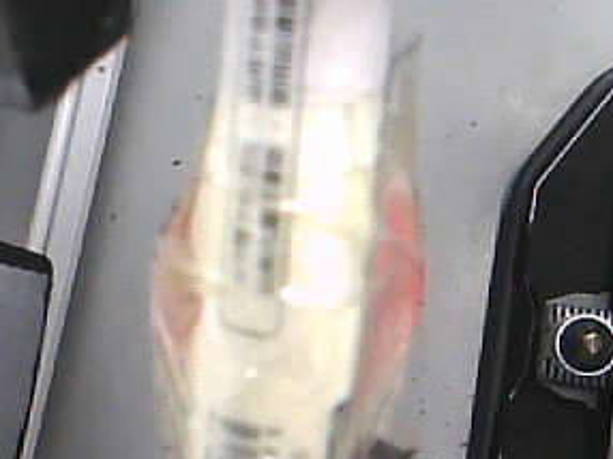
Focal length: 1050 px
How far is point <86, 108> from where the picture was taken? 63.9 cm.
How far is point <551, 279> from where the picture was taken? 90.4 cm.
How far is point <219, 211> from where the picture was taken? 9.3 cm.
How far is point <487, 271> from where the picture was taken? 102.3 cm.
